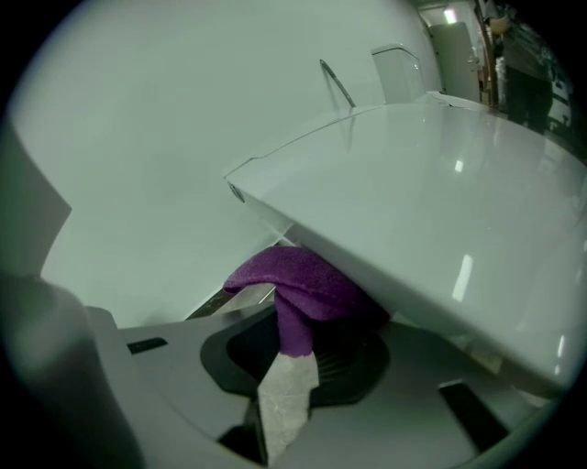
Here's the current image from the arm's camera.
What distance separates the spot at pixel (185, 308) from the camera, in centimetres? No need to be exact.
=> Around 59 cm.
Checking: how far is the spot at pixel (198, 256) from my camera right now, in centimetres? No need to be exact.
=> 55 cm from the camera.
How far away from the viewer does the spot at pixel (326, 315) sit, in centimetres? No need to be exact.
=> The spot at pixel (326, 315) sits about 8 cm away.
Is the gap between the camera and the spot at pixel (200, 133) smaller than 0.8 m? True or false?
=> true
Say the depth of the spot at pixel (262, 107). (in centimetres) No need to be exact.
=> Looks like 44 cm.
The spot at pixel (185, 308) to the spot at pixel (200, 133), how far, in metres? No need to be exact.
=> I get 0.84 m.
